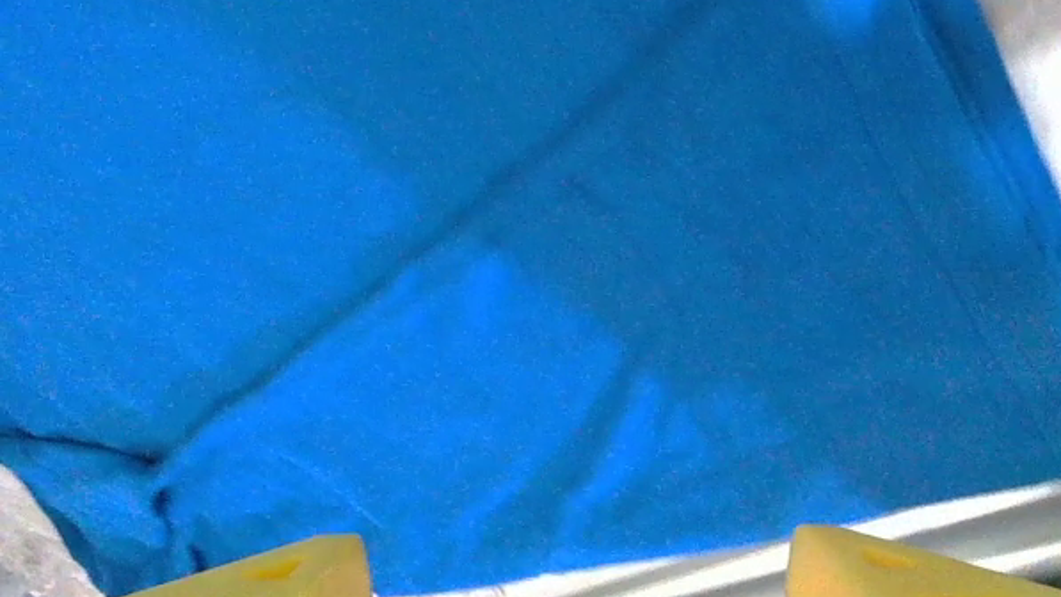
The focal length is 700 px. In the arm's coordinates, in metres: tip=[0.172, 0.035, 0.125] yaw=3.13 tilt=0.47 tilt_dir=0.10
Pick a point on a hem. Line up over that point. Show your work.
Hem: at (587, 555)
Spot straight below the gripper: (764, 253)
Offset right in the picture ≈ -0.054 m
Offset up in the picture ≈ -0.139 m
Picture right, in the arm's axes = (cos(yaw), sin(yaw)) = (cos(3.13), sin(3.13)) = (-1.000, 0.012)
Picture up, in the arm's axes = (-sin(yaw), cos(yaw)) = (-0.012, -1.000)
Move = offset right * picture right + offset up * picture up = -0.054 * (-1.000, 0.012) + (-0.139) * (-0.012, -1.000) = (0.056, 0.138) m
New position = tip + move = (0.172, 0.035) + (0.056, 0.138) = (0.228, 0.173) m
Length of the move = sqrt(0.056^2 + 0.138^2) = 0.149 m
Lined up already (within 0.02 m)? 0.149 >= 0.02, so no
